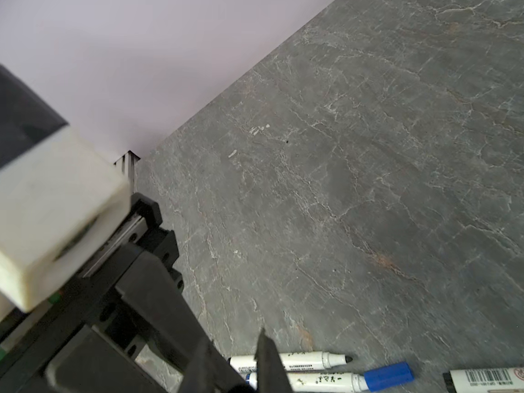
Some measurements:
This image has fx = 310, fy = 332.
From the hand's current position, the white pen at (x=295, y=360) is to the right.
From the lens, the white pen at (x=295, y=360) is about two hundred eighty-two millimetres away.
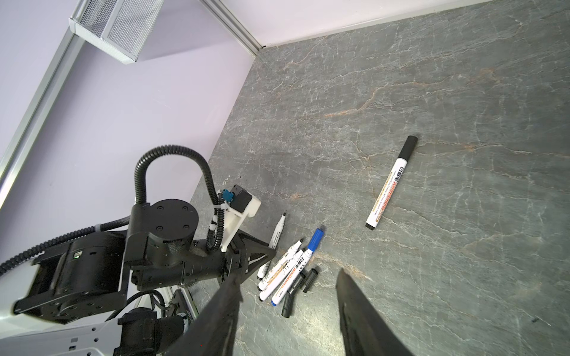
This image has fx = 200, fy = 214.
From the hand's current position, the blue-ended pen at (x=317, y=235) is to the right.
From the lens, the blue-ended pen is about three hundred twenty-eight millimetres away.
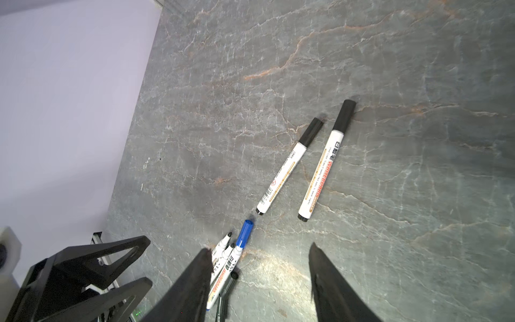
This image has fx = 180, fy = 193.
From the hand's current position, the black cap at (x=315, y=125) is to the right.
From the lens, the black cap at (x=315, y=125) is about two hundred fifteen millimetres away.
